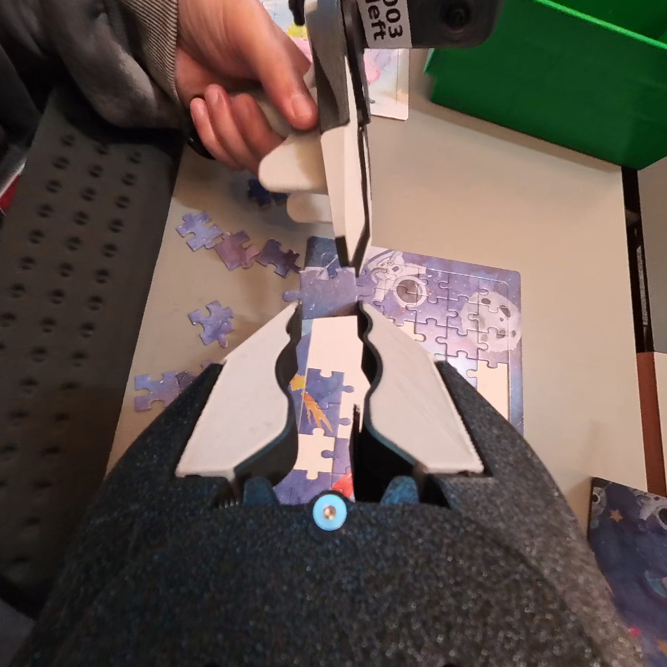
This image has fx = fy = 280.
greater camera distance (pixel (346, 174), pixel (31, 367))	Pixel (31, 367)
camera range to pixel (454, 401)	0.08 m
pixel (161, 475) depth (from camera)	0.06 m
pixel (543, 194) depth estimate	0.31 m
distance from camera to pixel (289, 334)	0.11 m
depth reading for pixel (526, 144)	0.32 m
